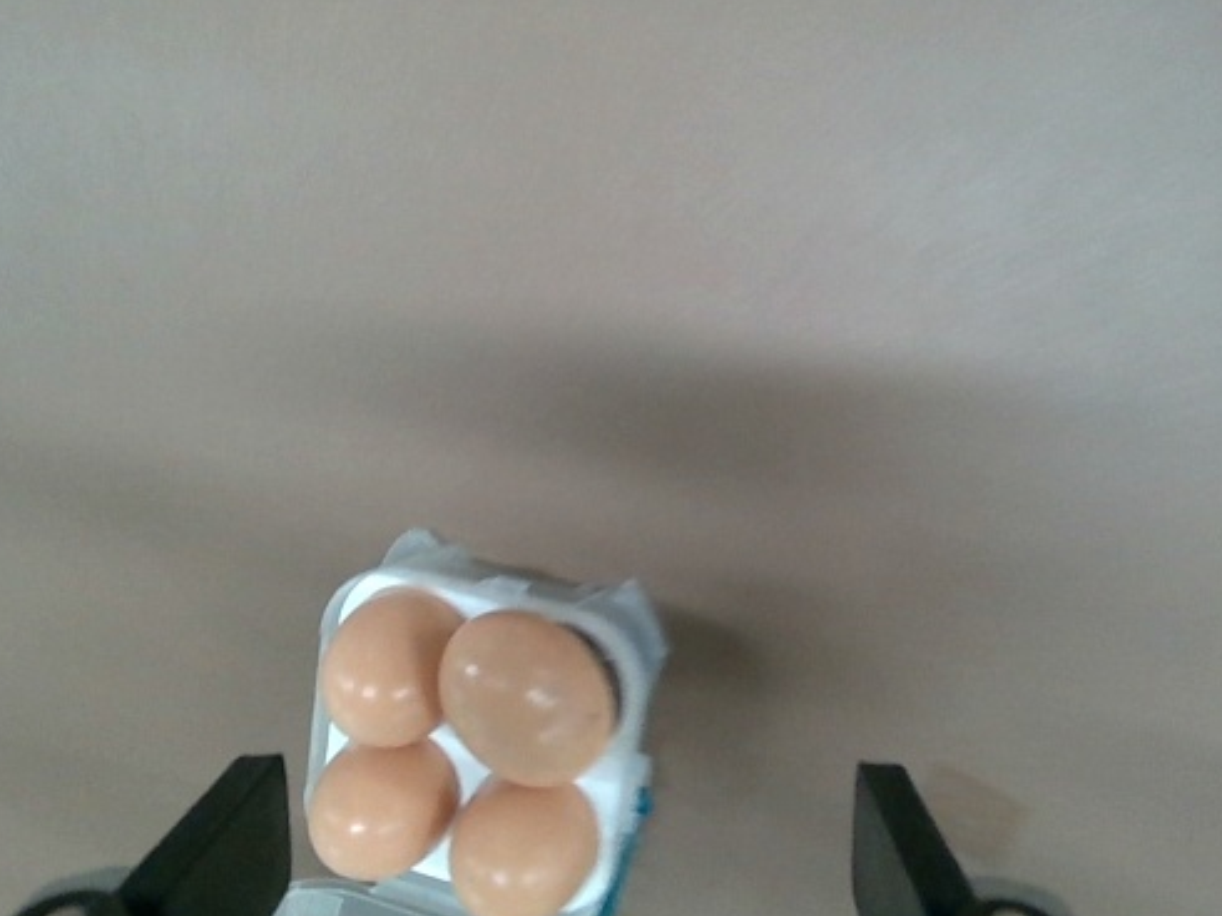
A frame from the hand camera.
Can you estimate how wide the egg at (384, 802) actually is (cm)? 4 cm.
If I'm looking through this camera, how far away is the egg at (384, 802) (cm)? 26 cm.
